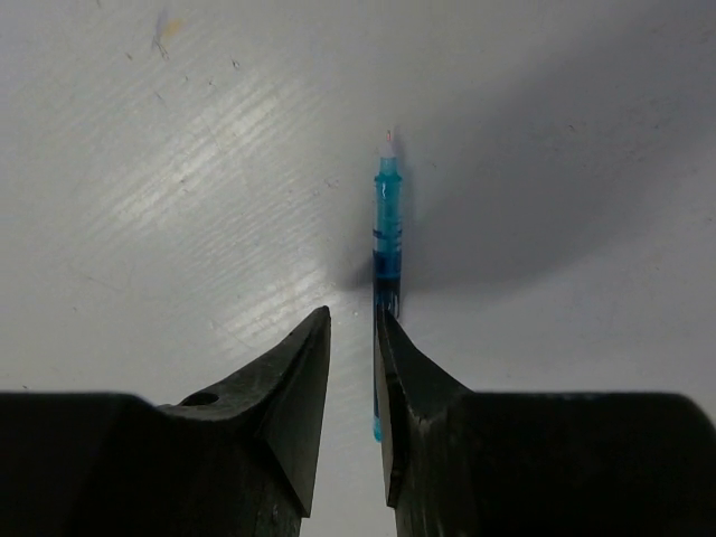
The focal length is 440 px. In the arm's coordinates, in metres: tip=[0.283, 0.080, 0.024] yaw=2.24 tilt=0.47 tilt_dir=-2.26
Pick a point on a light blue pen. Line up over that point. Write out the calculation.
Light blue pen: pixel (388, 218)
Going straight down, the gripper lands at: (357, 297)
Gap right in the picture ≈ 0.012 m
Gap up in the picture ≈ 0.033 m
Picture right, in the arm's axes = (cos(yaw), sin(yaw)) = (cos(2.24), sin(2.24)) = (-0.620, 0.784)
Picture up, in the arm's axes = (-sin(yaw), cos(yaw)) = (-0.784, -0.620)
Move = gap right × picture right + gap up × picture up = 0.012 × (-0.620, 0.784) + 0.033 × (-0.784, -0.620) = (-0.033, -0.011) m
Target = tip + move = (0.283, 0.080) + (-0.033, -0.011) = (0.250, 0.069) m
Length of the move = √((-0.033)² + (-0.011)²) = 0.035 m
Lined up before moving (within 0.02 m)? 0.035 ≥ 0.02, so no
